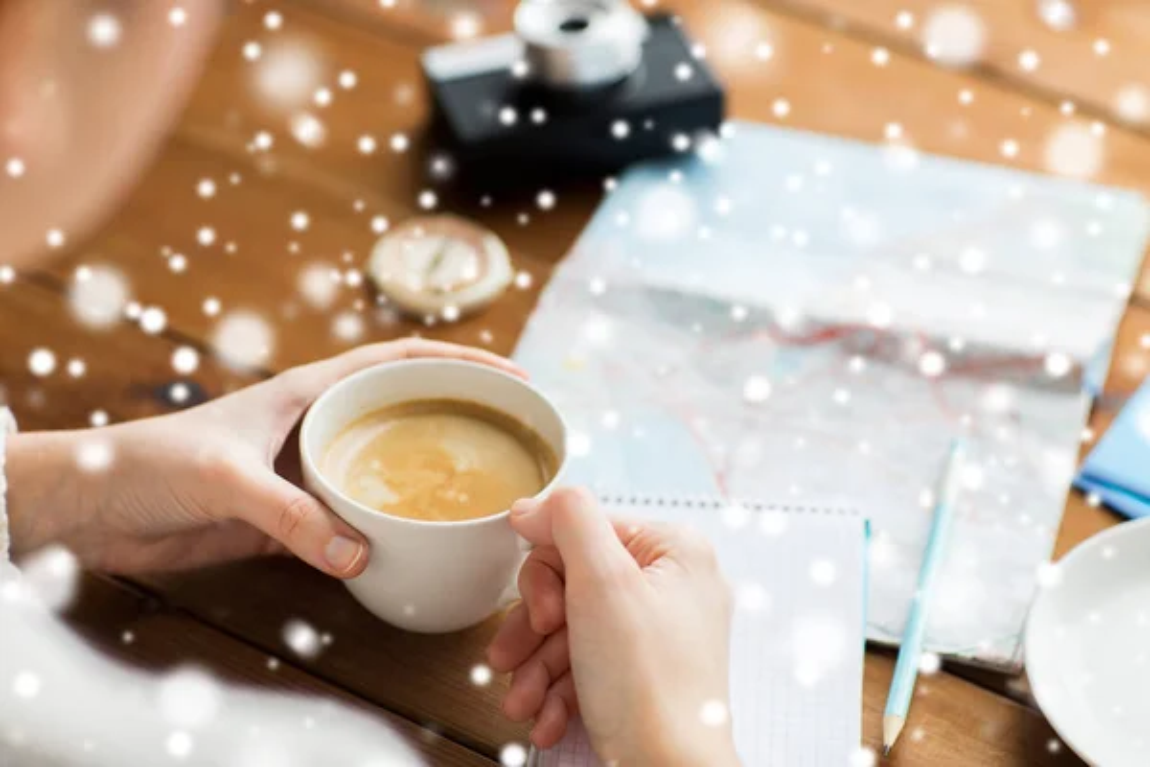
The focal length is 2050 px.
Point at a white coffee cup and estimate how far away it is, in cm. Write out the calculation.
Pixel: (420, 547)
Endpoints: (416, 361), (439, 631)
Size in the image = √((439 - 416)² + (631 - 361)²) = 271 px
Real size ≈ 9.2 cm
Depth = focal length × real size / size in the image = 2050 × 9.2 / 271 = 69.6 cm
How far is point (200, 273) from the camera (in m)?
0.861
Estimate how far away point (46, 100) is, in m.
0.757
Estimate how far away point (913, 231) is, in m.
0.901
